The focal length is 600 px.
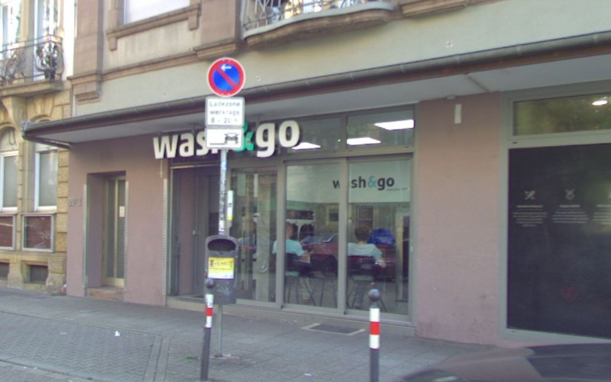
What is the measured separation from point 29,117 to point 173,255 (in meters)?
5.13

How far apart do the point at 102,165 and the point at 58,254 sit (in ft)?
7.35

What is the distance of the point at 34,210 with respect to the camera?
1274 centimetres

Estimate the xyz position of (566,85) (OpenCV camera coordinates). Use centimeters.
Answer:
(285, -113, 726)

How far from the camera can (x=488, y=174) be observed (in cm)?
758

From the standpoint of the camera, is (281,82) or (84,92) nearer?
(281,82)

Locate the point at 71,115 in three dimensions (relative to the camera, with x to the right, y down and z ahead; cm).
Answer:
(-478, -151, 1182)

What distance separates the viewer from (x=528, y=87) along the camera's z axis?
7.44 m

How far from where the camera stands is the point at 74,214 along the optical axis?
37.3 ft

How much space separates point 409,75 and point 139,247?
5.80 m

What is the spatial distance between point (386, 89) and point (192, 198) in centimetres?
457

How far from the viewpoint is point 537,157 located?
24.1ft

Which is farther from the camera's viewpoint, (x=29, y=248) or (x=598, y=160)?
(x=29, y=248)

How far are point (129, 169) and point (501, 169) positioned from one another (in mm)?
6328

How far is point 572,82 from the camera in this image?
7235mm

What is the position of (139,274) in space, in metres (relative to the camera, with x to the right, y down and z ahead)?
(-2.97, 1.44, 10.39)

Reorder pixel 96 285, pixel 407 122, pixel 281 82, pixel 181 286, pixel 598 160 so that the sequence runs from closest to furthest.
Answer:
pixel 598 160 < pixel 281 82 < pixel 407 122 < pixel 181 286 < pixel 96 285

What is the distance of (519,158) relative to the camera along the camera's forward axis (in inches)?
293

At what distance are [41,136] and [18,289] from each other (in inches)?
148

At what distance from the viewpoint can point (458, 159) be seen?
778 cm

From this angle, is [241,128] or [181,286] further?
[181,286]

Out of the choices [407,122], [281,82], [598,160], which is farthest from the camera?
[407,122]

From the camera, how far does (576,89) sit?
718cm
